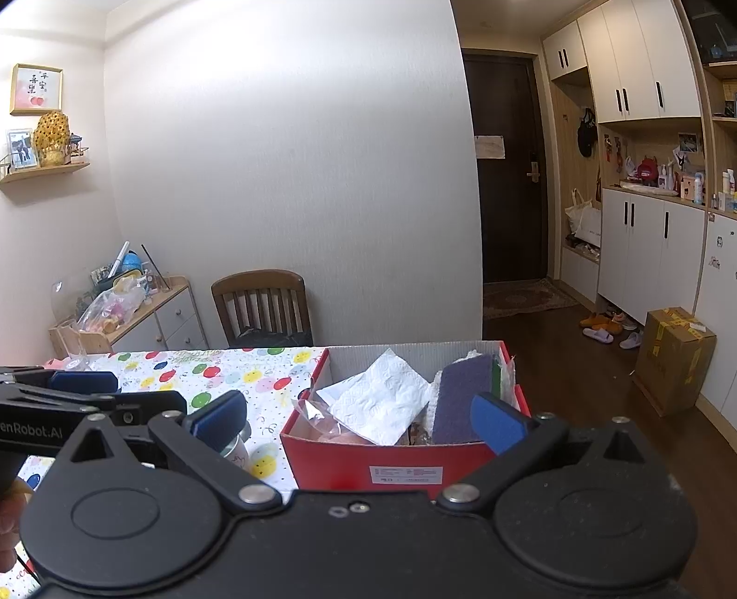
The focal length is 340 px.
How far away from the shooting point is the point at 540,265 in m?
2.954

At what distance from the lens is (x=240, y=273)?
1375 millimetres

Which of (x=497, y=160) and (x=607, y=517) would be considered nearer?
(x=607, y=517)

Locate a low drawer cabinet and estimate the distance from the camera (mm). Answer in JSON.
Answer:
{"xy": [150, 318], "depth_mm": 1108}

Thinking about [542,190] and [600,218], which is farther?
[542,190]

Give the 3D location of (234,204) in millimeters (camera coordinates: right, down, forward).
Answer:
(-544, -391, 1306)

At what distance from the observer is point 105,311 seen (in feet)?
3.074

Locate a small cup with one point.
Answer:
(236, 450)

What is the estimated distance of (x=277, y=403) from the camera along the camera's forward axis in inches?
22.95

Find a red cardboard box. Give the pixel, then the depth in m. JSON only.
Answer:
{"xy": [350, 464], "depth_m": 0.346}

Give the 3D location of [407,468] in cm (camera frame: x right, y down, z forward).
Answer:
(4.2, 17.9, 33.5)

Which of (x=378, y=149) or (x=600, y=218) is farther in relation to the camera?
(x=600, y=218)

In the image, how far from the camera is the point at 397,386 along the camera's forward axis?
42.2 centimetres

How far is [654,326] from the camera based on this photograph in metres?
1.263

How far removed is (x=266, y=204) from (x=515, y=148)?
7.603 ft

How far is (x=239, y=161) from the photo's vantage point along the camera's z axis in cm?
124.3

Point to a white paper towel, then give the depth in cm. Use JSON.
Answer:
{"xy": [382, 399], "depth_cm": 40.1}

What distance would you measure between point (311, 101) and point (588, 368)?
1948 millimetres

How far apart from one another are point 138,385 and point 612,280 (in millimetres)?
2616

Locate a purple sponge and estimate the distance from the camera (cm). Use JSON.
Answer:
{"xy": [459, 399], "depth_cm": 36.4}

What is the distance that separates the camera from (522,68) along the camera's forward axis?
7.658 feet

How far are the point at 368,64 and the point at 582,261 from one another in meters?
2.219
